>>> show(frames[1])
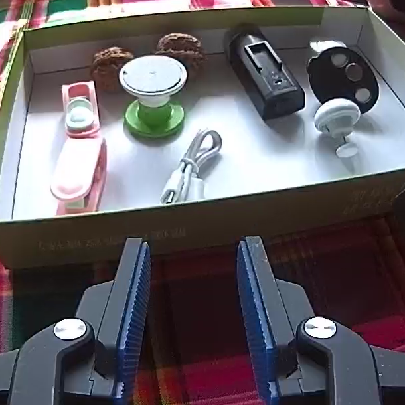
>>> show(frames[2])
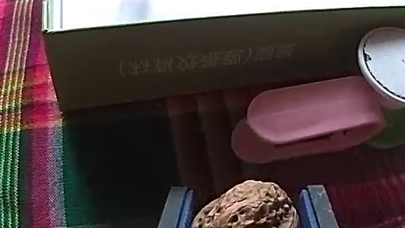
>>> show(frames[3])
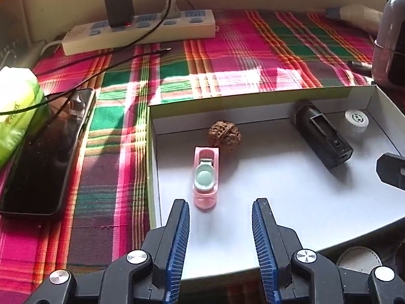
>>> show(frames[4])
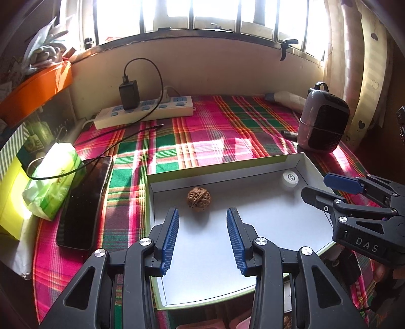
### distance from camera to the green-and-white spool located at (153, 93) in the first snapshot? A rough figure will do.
19 cm

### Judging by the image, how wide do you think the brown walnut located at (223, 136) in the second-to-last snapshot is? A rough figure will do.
3 cm

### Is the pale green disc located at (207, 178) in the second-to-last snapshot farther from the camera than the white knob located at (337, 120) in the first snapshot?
No

